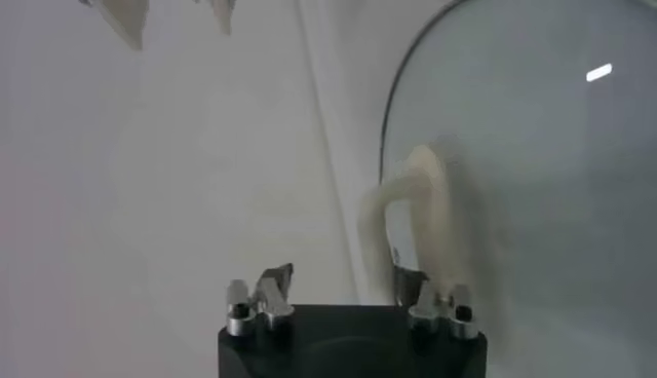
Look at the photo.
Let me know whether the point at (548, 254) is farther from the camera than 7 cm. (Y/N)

Y

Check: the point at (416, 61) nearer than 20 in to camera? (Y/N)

Y

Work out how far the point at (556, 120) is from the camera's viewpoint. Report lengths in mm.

About 142 mm from the camera.

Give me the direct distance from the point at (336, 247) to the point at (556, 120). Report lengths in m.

They're about 0.43 m apart.

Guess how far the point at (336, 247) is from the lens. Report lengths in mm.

It's 548 mm away.

